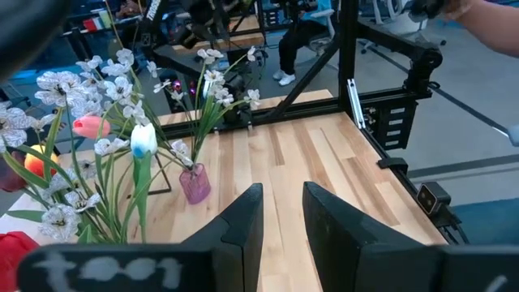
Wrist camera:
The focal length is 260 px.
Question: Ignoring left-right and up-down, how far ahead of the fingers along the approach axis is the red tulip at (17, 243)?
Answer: 3.9 centimeters.

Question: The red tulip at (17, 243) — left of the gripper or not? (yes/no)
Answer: Yes.

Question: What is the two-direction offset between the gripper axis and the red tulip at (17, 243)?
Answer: 16.6 centimeters left; 5.9 centimeters down.

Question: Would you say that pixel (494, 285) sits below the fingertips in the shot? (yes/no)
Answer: Yes.

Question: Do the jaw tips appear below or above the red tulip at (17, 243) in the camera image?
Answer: Above.

